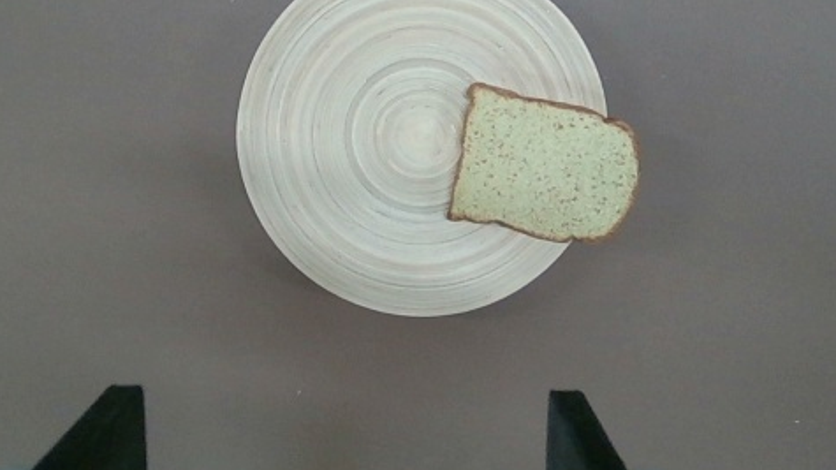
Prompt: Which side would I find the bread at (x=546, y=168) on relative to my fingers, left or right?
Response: Right

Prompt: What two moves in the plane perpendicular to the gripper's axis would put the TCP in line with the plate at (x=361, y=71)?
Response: Left 0.6 inches; up 3.5 inches

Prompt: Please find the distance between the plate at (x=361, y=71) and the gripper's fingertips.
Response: 16.7 inches

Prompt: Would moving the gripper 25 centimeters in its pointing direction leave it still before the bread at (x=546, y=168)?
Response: Yep

